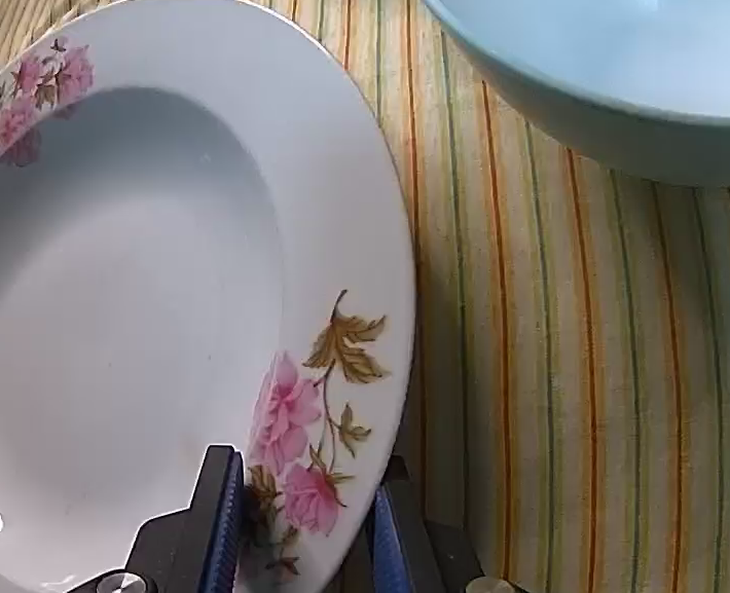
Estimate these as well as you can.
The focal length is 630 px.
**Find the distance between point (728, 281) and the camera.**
12.3 centimeters

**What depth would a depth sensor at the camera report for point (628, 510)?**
11.8 centimeters

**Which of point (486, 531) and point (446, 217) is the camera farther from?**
point (446, 217)

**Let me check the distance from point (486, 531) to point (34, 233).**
16.2 centimeters

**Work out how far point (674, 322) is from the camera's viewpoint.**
12.5 centimeters

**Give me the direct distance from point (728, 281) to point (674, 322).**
1.6 centimeters

